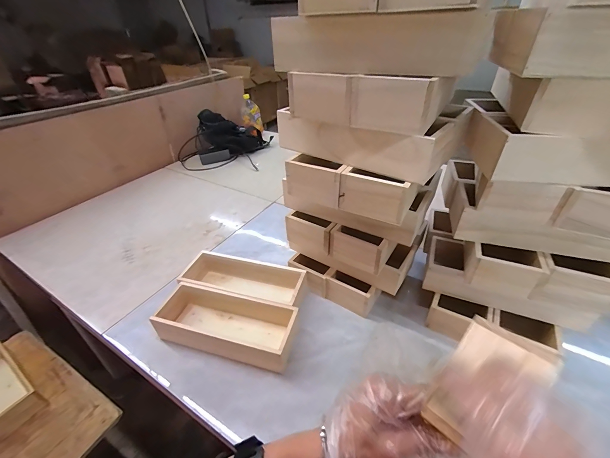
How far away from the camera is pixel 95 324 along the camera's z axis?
61.3 centimetres

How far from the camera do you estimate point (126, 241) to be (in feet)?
2.775

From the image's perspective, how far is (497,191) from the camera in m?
0.422

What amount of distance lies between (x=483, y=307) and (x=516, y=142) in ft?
1.073

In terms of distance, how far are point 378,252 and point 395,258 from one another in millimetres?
93

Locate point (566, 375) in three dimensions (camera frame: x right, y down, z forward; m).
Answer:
(0.456, 0.255, 0.492)

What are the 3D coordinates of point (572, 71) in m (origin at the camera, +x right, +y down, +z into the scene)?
(0.293, -0.172, 0.309)

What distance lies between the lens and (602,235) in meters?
0.400

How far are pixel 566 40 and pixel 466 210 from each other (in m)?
0.238

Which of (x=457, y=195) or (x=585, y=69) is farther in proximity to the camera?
(x=457, y=195)

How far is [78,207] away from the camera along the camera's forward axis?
3.372 feet

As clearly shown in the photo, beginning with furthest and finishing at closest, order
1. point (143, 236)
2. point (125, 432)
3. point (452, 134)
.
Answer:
point (125, 432)
point (143, 236)
point (452, 134)

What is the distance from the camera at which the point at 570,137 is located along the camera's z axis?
1.138 ft

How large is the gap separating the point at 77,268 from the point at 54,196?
0.549m

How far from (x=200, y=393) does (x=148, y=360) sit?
0.481ft

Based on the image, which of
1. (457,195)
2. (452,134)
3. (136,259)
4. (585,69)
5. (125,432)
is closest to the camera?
(585,69)

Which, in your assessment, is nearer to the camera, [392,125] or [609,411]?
[392,125]

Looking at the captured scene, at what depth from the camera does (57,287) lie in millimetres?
697

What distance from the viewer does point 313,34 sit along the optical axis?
376mm

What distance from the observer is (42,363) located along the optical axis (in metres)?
0.828

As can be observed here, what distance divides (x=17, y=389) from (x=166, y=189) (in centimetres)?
71.7

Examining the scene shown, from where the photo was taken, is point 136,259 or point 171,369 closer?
point 171,369

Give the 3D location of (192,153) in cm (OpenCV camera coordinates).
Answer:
(-52.5, -35.3, 131.8)
